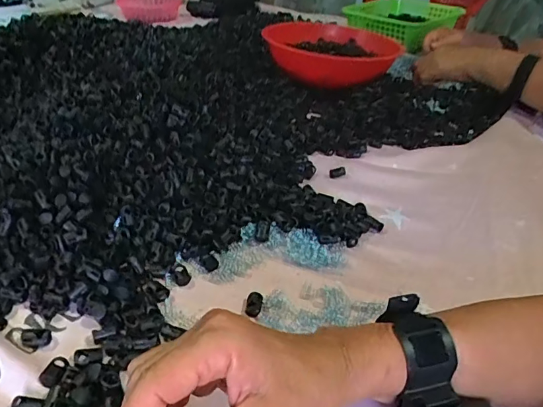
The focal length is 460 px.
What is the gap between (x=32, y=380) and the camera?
1.036 ft

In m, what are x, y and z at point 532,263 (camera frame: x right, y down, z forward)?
(0.253, 0.058, 0.442)

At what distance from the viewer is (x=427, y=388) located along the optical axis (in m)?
0.28

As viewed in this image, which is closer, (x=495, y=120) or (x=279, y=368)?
(x=279, y=368)

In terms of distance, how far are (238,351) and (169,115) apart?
1.073ft

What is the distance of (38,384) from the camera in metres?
0.31

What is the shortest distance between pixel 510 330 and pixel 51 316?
1.126ft

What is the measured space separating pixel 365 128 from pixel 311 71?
5.87 inches

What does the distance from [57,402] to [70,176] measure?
0.21 meters

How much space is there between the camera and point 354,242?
469 mm

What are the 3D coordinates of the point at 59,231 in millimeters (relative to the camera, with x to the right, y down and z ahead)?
(-190, 25, 409)

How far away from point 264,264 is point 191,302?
0.08 metres

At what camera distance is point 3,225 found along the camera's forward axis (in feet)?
1.30

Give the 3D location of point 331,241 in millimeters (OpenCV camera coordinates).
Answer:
(61, 38, 457)

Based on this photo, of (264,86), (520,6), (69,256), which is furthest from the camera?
(520,6)

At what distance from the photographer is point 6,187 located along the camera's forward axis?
15.93 inches

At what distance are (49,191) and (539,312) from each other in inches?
16.22

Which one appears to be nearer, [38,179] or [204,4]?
[38,179]

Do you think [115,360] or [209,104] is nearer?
[115,360]

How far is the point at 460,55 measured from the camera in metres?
0.75

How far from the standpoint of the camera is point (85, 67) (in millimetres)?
682

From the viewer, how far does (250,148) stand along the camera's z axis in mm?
537

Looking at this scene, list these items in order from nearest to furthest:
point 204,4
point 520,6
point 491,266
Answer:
point 491,266, point 204,4, point 520,6
